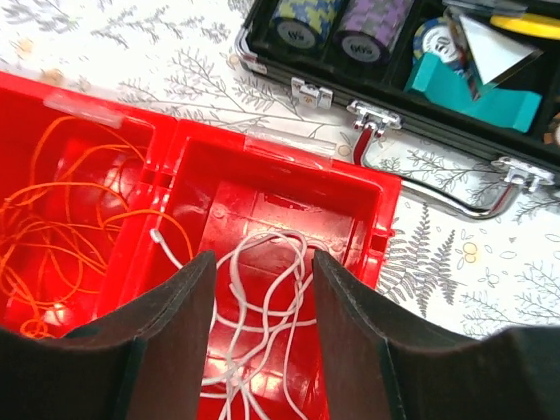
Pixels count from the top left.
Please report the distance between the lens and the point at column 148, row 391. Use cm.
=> About 6.7 cm
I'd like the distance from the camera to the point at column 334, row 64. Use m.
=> About 0.264 m
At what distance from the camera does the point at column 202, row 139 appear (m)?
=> About 0.201 m
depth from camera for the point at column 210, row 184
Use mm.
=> About 252 mm
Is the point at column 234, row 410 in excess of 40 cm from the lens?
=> No
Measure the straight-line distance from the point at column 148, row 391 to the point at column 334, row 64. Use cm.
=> About 24.3 cm
